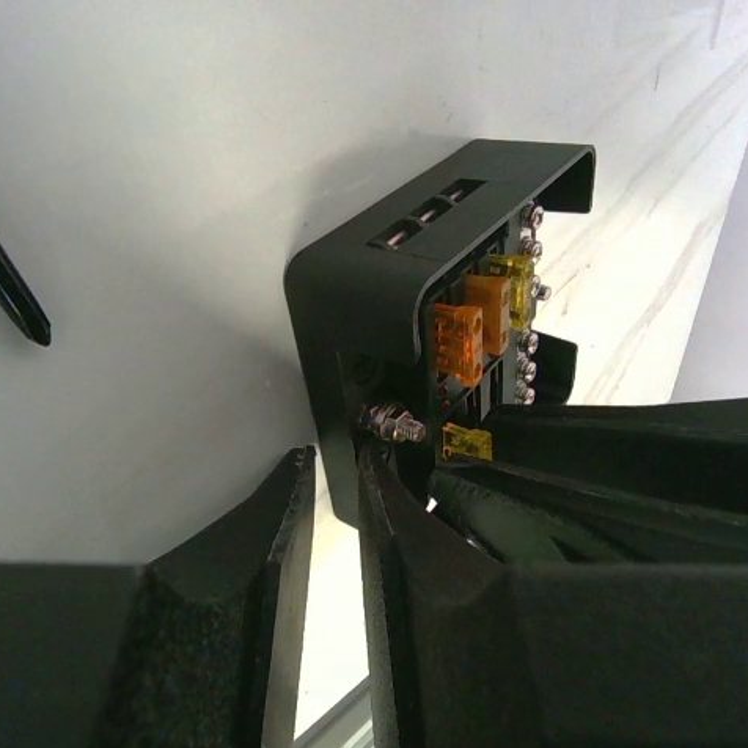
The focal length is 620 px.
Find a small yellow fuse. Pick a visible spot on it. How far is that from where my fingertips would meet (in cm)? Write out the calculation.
Where the fingertips would meet: pixel (308, 453), depth ≈ 15.0 cm
Small yellow fuse: pixel (517, 267), depth ≈ 14.3 cm
Ahead = object depth − fingertip depth = 14.3 − 15.0 = -0.7 cm
Right of the fingertips ≈ 4.9 cm
Down from the fingertips ≈ -4.4 cm
Straight-line distance = √(ahead² + right² + down²) = √((-0.7)² + 4.9² + (-4.4)²) = 6.6 cm
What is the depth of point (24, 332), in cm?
8.6
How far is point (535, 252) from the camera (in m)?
0.157
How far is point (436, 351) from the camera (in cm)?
13.5
